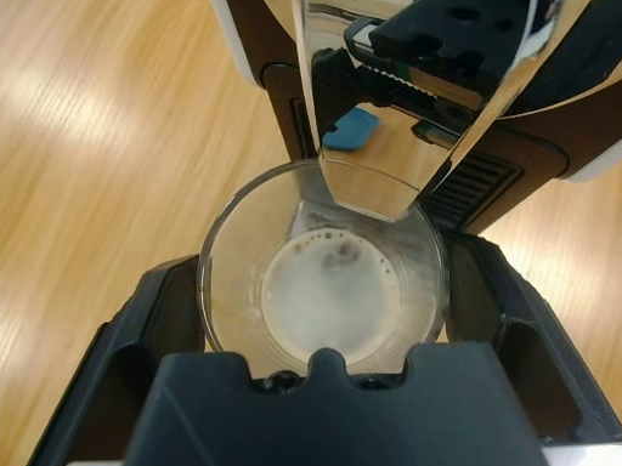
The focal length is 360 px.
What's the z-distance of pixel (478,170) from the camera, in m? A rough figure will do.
approximately 0.10 metres
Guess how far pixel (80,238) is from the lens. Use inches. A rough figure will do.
approximately 9 inches
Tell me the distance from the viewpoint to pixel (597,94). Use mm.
approximately 67 millimetres
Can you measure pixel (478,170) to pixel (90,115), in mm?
approximately 251 millimetres
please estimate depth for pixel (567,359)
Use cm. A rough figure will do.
approximately 7 centimetres
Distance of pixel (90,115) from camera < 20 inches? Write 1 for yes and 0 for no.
1
